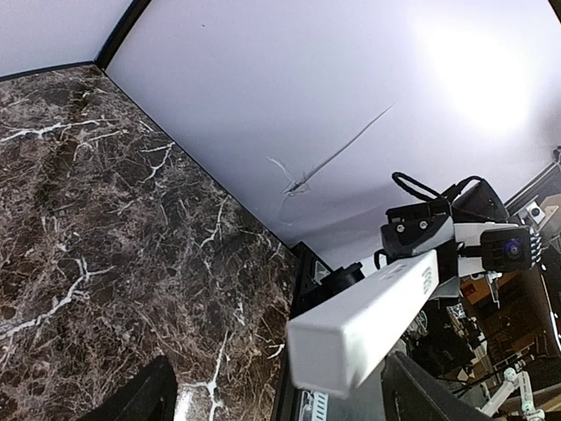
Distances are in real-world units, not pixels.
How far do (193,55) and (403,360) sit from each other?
711 millimetres

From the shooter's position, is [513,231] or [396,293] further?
[513,231]

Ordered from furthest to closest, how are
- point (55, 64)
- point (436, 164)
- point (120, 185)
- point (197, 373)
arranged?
point (436, 164), point (55, 64), point (120, 185), point (197, 373)

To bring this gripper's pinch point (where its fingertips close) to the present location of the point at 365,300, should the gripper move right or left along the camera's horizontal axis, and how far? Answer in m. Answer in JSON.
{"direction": "right", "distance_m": 0.035}

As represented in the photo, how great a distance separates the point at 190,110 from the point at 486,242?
2.170 ft

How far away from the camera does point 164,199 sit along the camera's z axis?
51.4 cm

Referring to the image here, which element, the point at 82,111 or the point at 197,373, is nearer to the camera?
the point at 197,373

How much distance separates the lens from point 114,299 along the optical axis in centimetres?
33.3

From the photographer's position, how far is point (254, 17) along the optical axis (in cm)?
56.1

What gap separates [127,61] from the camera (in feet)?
2.099

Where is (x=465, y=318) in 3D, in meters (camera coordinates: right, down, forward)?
(2.519, 1.405, 3.235)

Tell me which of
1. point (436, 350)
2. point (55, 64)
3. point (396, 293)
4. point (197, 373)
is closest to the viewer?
point (396, 293)

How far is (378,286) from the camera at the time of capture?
5.27 inches

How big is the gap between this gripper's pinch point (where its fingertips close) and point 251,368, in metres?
0.381

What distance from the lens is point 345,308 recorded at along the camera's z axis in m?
0.109

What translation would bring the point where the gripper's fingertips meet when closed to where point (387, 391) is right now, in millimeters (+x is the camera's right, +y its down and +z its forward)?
(37, 8, -6)

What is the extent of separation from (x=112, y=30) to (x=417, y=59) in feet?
2.376

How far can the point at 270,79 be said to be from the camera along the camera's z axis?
622mm

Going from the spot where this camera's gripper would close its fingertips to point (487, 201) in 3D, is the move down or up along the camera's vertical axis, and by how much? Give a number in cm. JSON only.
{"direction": "up", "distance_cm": 6.6}

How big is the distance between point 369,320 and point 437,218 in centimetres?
17.0

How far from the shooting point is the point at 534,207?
603mm

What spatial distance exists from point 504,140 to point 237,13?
0.704 metres

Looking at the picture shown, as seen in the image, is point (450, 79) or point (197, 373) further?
point (450, 79)

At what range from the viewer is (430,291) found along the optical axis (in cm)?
17.8

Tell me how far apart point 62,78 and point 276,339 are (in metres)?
0.663

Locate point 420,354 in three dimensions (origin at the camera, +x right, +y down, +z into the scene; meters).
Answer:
(1.712, 1.664, 2.953)

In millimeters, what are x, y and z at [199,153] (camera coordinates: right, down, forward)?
(-185, -144, 729)
